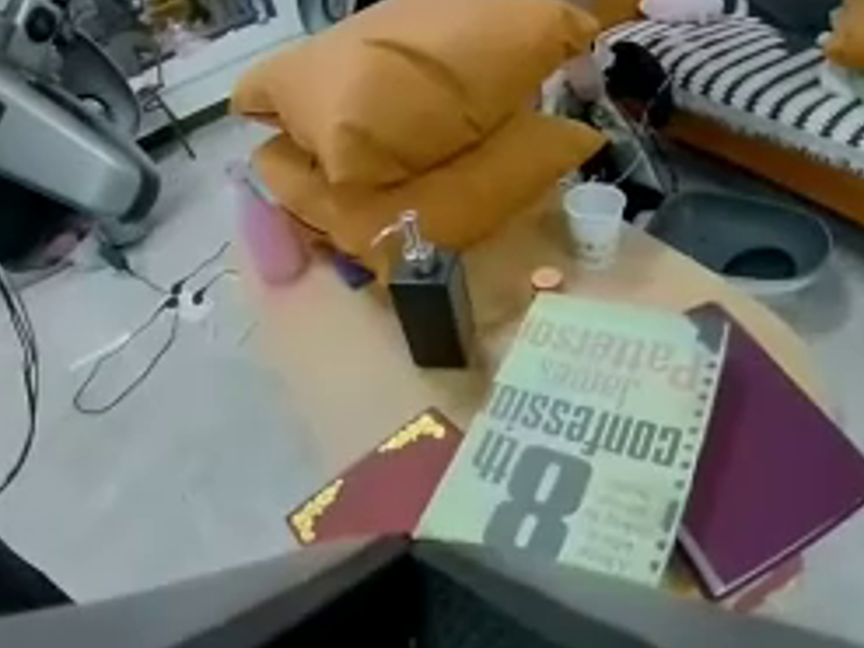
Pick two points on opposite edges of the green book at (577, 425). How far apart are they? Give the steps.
Real size ≈ 16.1 cm
Edges: (487, 406), (696, 451)
Apparent size = √((696 - 487)² + (451 - 406)²) = 214 px
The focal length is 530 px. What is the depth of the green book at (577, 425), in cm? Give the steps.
Depth = focal length × real size / apparent size = 530 × 16.1 / 214 = 39.9 cm
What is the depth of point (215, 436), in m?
1.196
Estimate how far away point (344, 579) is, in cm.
9.2
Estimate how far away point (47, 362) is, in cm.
154.8
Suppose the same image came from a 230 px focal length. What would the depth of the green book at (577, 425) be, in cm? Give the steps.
Depth = focal length × real size / apparent size = 230 × 16.1 / 214 = 17.3 cm
